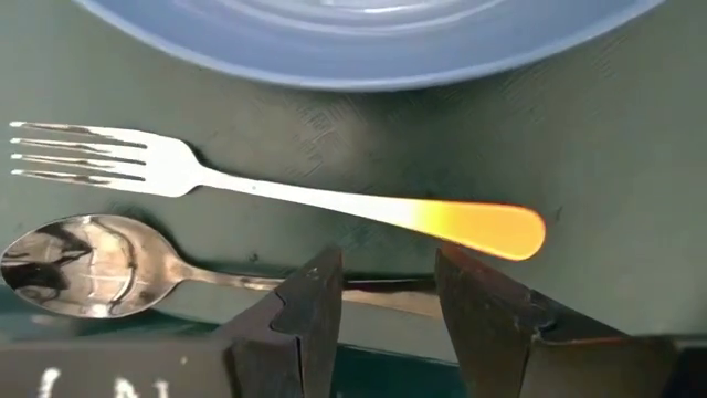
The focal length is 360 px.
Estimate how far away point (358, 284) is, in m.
0.15
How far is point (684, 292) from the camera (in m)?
0.14
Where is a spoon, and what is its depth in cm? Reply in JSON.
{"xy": [94, 265], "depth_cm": 13.7}
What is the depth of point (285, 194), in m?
0.14
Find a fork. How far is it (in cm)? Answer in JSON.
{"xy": [148, 165], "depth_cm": 14.5}
